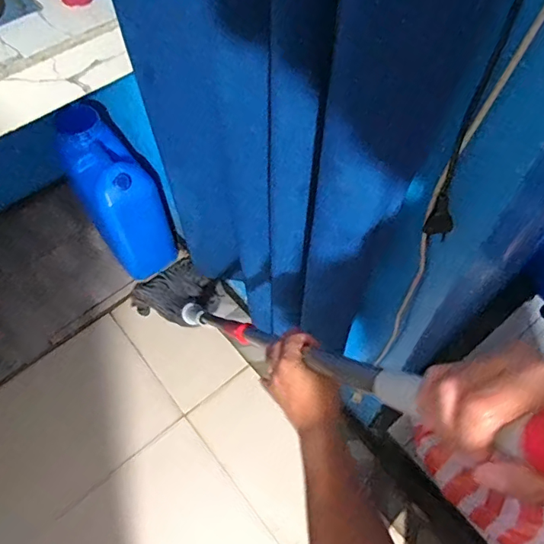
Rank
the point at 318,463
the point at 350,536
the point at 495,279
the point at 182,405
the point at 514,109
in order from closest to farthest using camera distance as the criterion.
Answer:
the point at 350,536 < the point at 318,463 < the point at 514,109 < the point at 495,279 < the point at 182,405

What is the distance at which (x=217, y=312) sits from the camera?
1.43m

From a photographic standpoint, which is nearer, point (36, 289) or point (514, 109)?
point (514, 109)

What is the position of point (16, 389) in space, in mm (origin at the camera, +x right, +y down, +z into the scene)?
(-745, 343, 1384)

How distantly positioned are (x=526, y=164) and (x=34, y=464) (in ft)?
5.01

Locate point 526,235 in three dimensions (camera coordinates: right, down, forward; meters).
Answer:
(0.601, -0.087, 1.120)

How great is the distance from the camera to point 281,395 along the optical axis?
1.748ft

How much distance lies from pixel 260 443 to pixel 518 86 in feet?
3.37

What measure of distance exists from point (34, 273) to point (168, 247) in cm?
44.9

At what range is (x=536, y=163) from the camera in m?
1.03

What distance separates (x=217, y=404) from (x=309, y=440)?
879mm

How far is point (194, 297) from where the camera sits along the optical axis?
4.633 ft

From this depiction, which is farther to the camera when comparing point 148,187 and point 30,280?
point 30,280

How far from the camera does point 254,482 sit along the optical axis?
48.23 inches

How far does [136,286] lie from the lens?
4.873ft

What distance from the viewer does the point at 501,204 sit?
111.4 cm

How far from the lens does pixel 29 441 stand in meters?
1.40

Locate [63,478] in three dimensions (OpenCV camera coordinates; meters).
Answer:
(-0.615, 0.611, 1.403)

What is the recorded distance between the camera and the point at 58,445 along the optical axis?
55.82 inches

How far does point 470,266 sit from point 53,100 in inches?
39.11

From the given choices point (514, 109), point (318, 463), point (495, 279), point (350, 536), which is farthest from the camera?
point (495, 279)

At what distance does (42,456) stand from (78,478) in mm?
124
